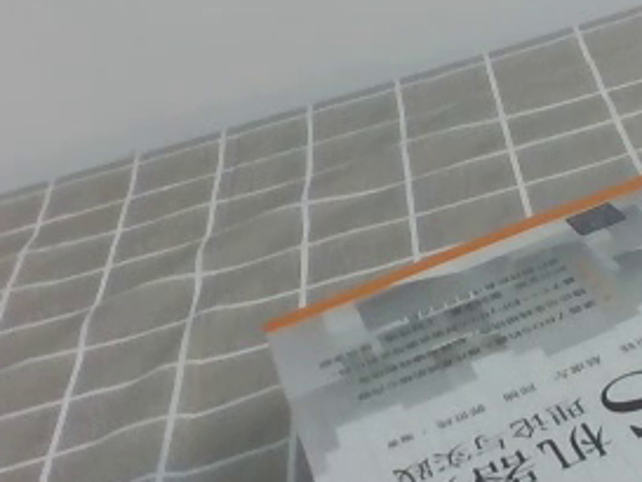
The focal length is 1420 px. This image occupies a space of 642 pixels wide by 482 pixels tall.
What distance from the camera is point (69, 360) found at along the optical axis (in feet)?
1.952

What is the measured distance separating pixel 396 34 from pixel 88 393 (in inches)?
11.40

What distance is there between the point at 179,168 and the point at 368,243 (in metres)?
0.182

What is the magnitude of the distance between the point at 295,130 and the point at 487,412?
41.0 centimetres

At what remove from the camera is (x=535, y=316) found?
1.301 ft

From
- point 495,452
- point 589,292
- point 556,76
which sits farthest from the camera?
point 556,76

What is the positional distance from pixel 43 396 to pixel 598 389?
0.286 metres

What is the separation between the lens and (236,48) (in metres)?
0.758

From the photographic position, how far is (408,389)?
384mm

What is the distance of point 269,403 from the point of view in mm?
507

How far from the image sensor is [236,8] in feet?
2.448

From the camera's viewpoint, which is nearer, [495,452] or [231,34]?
[495,452]

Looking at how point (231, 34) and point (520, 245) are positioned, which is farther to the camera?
point (231, 34)

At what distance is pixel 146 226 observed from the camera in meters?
0.699

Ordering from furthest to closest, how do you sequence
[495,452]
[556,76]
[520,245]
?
[556,76], [520,245], [495,452]

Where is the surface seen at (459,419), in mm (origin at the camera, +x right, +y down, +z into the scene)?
(36, 46, 363)

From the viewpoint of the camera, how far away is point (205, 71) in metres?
0.763

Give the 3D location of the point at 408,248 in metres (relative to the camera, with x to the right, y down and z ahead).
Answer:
(0.036, 0.003, 0.588)

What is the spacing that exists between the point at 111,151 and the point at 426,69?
0.572 feet

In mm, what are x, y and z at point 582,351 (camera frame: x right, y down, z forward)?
(69, 29, 371)

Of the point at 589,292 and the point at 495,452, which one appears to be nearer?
the point at 495,452

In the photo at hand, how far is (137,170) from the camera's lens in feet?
2.554

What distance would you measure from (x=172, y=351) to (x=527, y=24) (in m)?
0.301
